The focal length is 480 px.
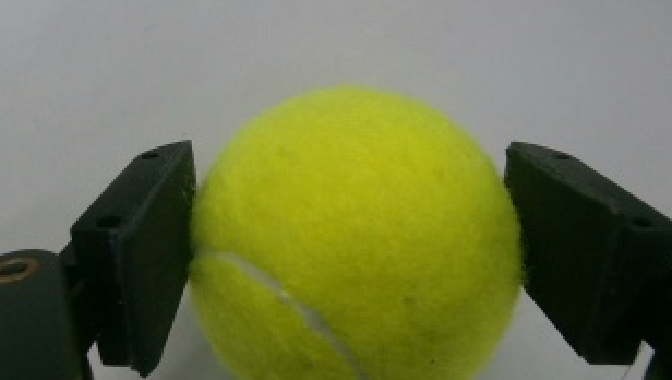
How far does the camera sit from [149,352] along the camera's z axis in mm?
80

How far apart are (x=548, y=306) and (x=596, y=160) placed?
87mm

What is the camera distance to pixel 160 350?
8.6cm

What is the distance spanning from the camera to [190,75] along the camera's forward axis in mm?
148

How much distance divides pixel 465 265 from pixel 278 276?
0.034 m

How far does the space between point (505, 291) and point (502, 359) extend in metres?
0.051

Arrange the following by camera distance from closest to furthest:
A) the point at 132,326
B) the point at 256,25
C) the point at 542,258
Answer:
the point at 132,326
the point at 542,258
the point at 256,25

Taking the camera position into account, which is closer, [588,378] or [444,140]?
[444,140]

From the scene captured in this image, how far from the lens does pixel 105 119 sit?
0.454ft

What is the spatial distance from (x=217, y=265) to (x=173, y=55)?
86 mm

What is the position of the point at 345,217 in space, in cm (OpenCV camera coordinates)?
(0.2, 0.5, 8.2)

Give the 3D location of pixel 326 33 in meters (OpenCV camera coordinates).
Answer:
(-0.004, -0.052, 0.161)

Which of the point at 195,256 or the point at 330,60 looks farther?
the point at 330,60

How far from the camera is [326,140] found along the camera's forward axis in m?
0.089

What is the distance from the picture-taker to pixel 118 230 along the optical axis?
0.073 m

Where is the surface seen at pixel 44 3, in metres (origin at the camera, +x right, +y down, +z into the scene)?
(-0.092, -0.059, 0.149)

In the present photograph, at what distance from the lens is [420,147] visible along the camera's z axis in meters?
0.090

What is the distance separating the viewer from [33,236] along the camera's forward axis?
12.4cm

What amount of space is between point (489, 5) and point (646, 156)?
0.249 feet

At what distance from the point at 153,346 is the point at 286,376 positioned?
2.5 centimetres

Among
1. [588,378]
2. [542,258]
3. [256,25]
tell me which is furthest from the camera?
[256,25]

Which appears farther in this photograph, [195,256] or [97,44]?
[97,44]

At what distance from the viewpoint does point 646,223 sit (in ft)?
0.259
